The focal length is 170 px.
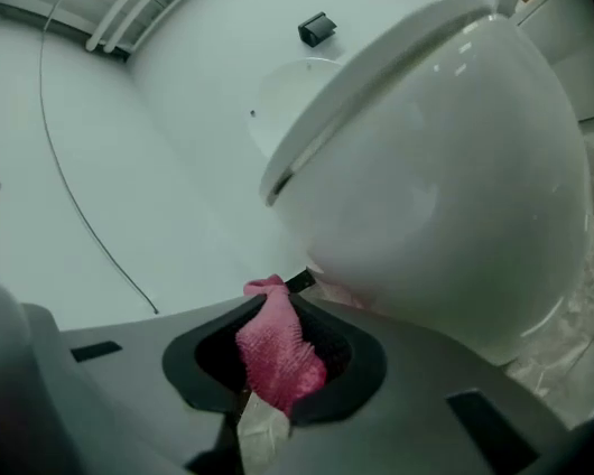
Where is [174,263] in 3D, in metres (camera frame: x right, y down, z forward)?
(-0.436, 0.106, 0.518)

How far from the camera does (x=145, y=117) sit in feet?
2.271

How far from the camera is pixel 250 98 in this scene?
668 millimetres

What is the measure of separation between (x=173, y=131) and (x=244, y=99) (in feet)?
1.736

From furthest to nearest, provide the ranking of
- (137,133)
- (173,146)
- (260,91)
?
1. (173,146)
2. (137,133)
3. (260,91)

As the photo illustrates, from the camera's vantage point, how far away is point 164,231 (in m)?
0.541

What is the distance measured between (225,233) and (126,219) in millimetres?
499

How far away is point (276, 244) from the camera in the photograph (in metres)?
0.865

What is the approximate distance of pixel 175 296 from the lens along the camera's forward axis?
0.460 metres

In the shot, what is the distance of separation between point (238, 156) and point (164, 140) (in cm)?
58.5

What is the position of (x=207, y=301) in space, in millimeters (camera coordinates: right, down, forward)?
(-320, 244, 558)

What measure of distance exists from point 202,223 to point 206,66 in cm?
96.9

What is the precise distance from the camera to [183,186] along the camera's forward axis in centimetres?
76.0

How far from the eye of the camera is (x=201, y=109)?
2.333 ft

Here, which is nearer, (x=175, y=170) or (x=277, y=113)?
(x=277, y=113)

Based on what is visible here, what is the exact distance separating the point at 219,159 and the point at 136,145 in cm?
46.8

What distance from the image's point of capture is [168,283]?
18.15 inches

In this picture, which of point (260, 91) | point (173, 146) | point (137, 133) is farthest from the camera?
point (173, 146)

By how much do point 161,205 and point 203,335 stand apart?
30.18 inches

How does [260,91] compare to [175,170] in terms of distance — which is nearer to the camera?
[260,91]

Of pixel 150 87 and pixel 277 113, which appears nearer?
pixel 277 113

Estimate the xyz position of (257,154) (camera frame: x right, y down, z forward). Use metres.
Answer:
(-0.193, -0.411, 0.750)

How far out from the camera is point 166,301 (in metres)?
0.424
